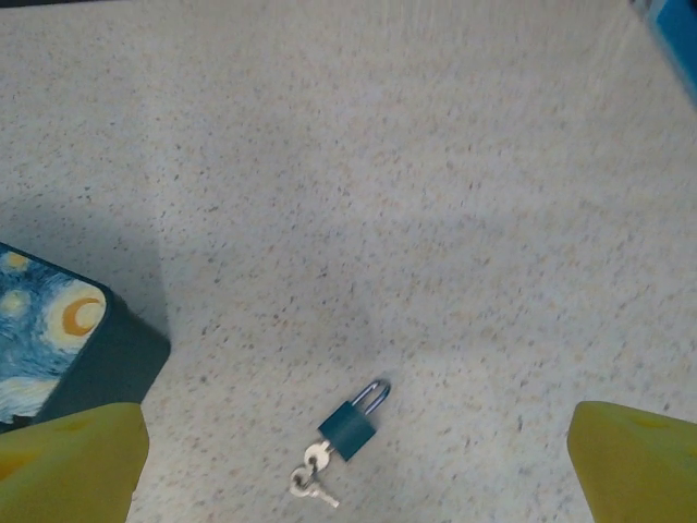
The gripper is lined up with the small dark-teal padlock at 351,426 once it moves 0.1 cm left and 11.4 cm down.
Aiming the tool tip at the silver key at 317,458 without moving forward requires 2.0 cm left and 13.2 cm down.
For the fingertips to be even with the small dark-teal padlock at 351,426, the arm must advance 10.6 cm.
